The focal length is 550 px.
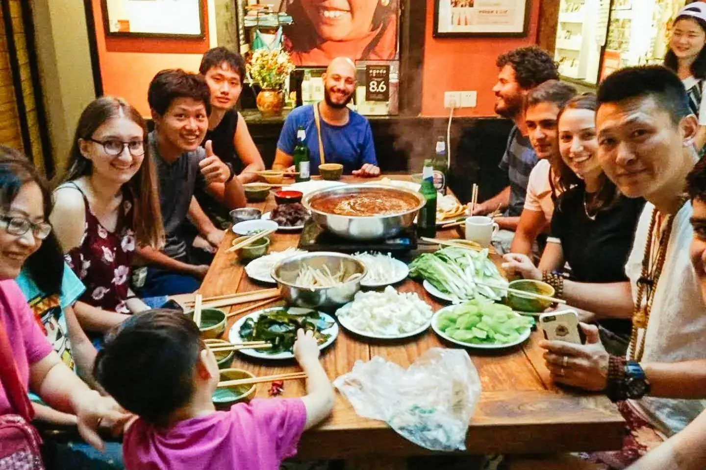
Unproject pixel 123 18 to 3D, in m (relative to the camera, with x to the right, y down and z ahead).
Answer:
(-1.87, -1.77, 4.53)

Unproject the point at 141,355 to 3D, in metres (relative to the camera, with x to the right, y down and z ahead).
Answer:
(-0.43, 0.25, 1.13)

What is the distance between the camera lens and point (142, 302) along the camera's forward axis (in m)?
2.42

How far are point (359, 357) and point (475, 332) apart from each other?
351 mm

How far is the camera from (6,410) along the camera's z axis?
1.42 m

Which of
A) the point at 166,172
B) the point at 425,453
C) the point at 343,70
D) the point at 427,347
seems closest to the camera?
the point at 425,453

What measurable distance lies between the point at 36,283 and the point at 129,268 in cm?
71

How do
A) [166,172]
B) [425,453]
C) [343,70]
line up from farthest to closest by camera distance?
1. [343,70]
2. [166,172]
3. [425,453]

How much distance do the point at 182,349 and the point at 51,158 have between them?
13.6ft

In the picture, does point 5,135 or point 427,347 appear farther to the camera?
point 5,135

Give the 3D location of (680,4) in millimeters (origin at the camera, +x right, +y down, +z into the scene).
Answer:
(2024, -1425, 3428)

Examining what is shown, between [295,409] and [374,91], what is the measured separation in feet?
13.1

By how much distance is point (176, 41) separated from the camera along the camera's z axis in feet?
15.2

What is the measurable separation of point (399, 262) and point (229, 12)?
11.2ft

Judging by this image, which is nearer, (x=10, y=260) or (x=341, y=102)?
(x=10, y=260)

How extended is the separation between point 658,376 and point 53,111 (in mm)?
4655

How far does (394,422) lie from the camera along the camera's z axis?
1314 millimetres

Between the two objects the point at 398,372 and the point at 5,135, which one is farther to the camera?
the point at 5,135

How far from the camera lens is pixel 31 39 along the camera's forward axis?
432 centimetres

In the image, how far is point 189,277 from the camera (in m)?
2.91

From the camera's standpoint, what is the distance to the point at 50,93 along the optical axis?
4484 millimetres

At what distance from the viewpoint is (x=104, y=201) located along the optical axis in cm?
219

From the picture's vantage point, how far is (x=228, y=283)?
207 cm
